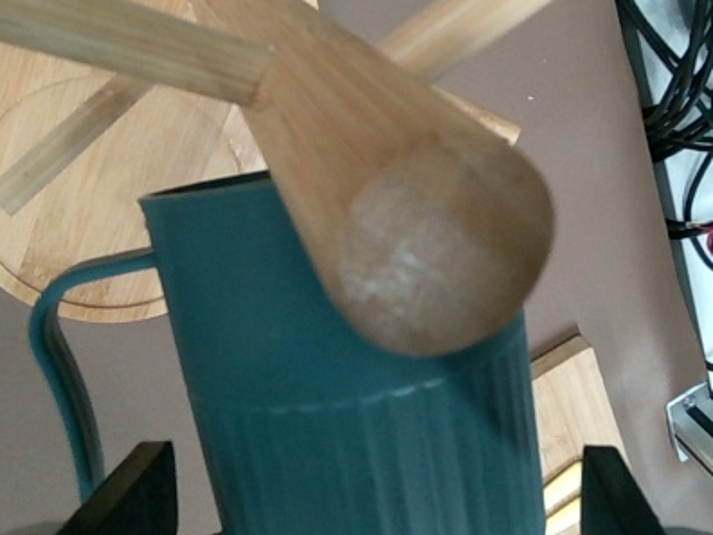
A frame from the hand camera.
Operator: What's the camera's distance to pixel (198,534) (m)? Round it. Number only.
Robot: 0.48
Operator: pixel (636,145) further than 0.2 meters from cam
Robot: yes
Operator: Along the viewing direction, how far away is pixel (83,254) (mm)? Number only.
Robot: 355
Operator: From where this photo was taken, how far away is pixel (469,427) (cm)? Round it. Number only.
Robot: 13
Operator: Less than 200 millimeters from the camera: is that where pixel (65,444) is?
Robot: no
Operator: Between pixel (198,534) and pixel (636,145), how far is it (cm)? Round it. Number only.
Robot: 38
